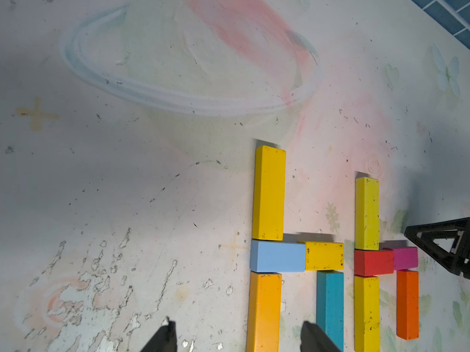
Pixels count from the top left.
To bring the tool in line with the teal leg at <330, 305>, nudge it right.
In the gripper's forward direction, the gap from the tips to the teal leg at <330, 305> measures 10.9 cm.
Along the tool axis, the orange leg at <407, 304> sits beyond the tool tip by 15.1 cm.
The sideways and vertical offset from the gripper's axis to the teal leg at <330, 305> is 10.3 cm to the right and 12.2 cm down.
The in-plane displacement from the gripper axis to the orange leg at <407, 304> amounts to 23.8 cm to the right and 17.1 cm down.
